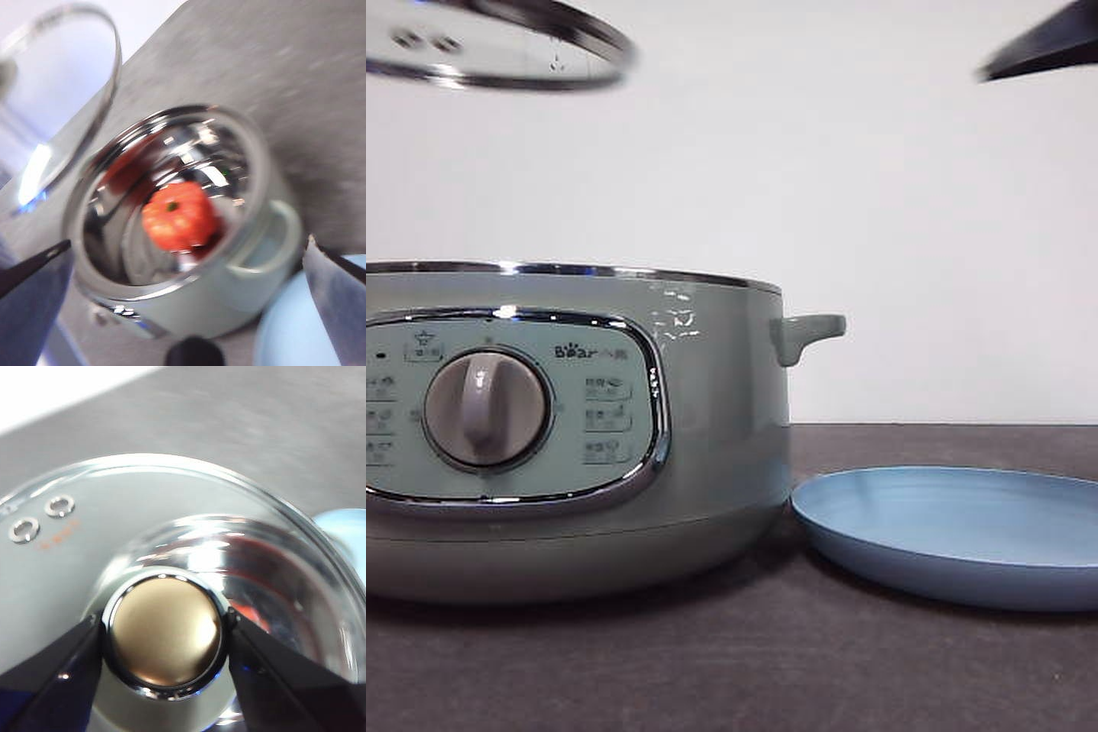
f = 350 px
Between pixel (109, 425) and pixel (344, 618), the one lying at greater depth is pixel (109, 425).
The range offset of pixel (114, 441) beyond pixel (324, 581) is 18.8 inches.
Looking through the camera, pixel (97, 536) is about 8.1 inches away.
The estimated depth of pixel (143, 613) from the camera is 4.5 inches.
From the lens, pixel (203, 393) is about 28.3 inches away.
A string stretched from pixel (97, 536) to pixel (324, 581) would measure 5.0 inches.
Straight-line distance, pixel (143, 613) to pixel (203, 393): 27.5 inches.
